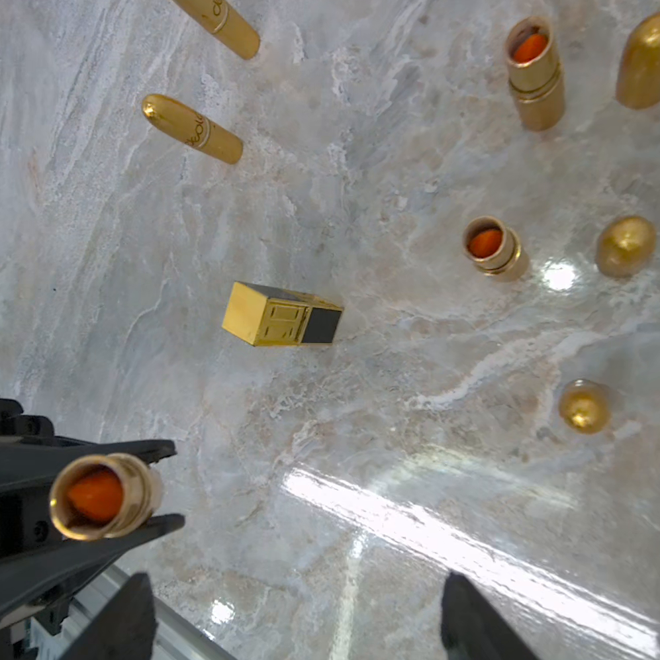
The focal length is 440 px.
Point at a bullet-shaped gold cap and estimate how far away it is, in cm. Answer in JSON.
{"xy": [651, 53], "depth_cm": 16.1}
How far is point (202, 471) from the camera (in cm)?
32.4
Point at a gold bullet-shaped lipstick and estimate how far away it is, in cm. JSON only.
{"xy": [175, 120], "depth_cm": 25.6}
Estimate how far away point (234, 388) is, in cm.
30.8
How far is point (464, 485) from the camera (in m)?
0.23
